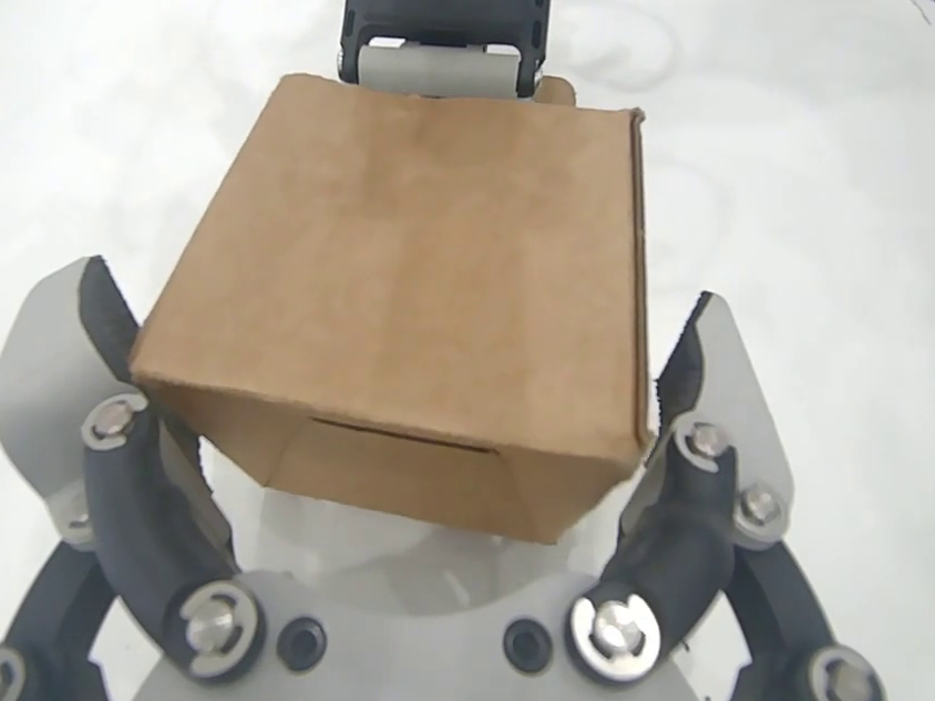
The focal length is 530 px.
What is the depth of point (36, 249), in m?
0.202
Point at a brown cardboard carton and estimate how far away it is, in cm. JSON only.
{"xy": [422, 208], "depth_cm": 10.3}
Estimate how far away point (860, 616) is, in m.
0.125
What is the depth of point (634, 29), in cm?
26.5
